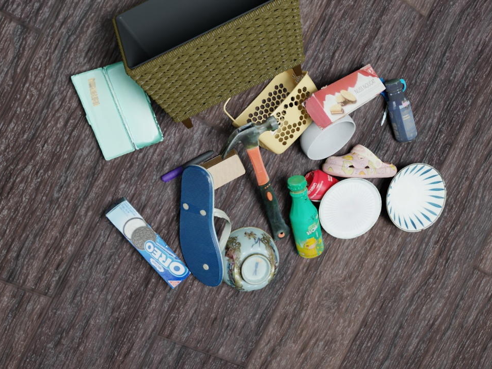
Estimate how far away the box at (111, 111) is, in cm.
99.7
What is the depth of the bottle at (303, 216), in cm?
111.4
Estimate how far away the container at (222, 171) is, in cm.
106.7
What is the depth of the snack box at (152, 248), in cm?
104.6
